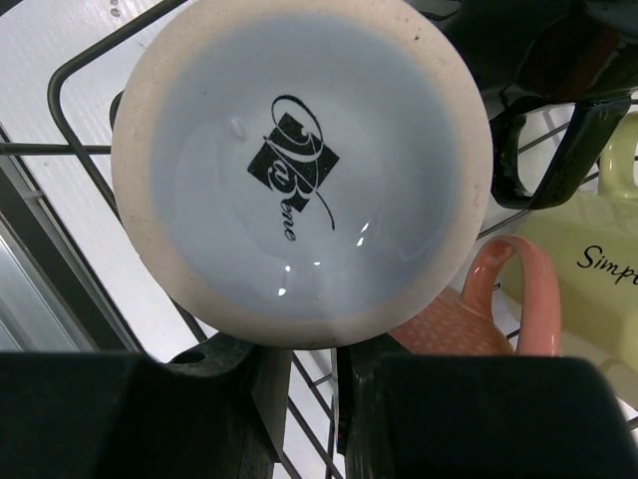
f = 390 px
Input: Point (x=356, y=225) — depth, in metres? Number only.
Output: 0.085
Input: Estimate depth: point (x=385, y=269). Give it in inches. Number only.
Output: 3.3
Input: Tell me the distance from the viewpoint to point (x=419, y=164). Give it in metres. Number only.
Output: 0.079
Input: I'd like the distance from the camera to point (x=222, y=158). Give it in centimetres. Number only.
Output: 8.0
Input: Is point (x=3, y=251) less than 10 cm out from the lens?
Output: no
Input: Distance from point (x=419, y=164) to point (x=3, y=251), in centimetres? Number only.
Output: 24.5
